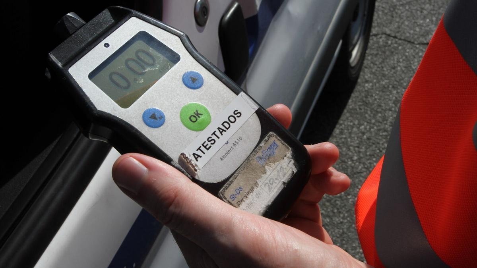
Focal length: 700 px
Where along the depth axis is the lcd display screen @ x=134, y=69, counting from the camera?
The estimated depth of the lcd display screen @ x=134, y=69 from the camera is 13.4 inches.
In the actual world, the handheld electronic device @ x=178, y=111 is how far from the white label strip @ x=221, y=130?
The segment joining the handheld electronic device @ x=178, y=111 and the white label strip @ x=221, y=130 has a length of 0.9 inches.
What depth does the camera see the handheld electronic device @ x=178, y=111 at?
The handheld electronic device @ x=178, y=111 is at a depth of 13.3 inches.
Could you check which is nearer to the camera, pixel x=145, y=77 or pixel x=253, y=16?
In the comparison between pixel x=145, y=77 and pixel x=253, y=16, the closer to the camera is pixel x=145, y=77.
